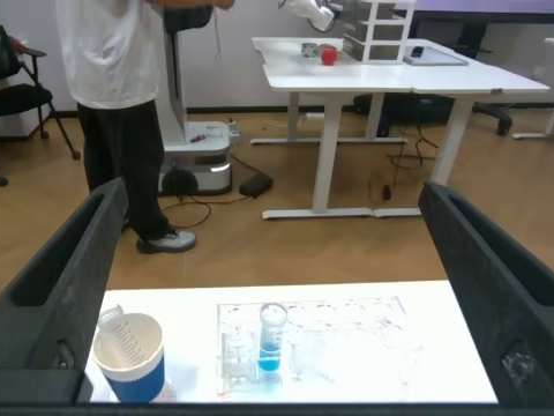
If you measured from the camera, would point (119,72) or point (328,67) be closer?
Point (119,72)
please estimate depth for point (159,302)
55 cm
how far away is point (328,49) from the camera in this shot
185 cm
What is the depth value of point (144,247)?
166 cm
